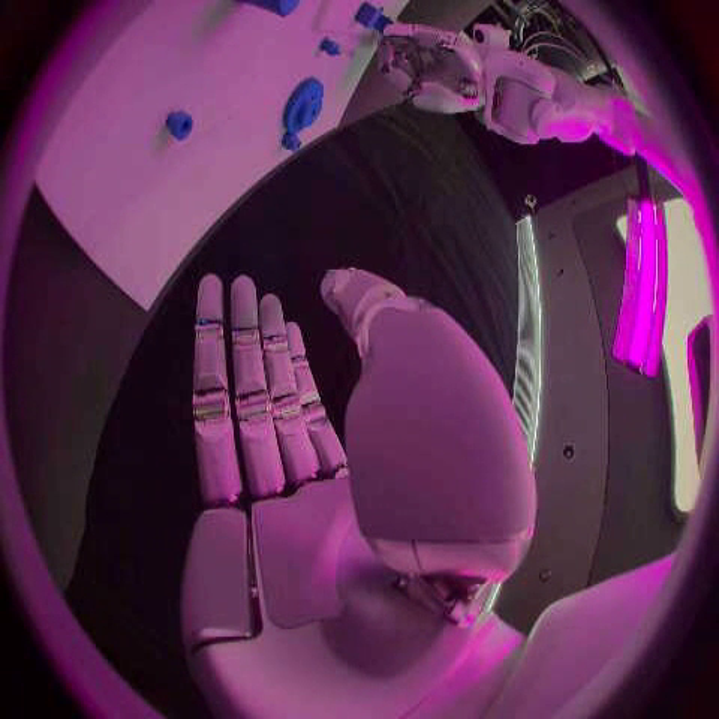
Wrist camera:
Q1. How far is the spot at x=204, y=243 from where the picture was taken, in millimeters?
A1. 178 mm.

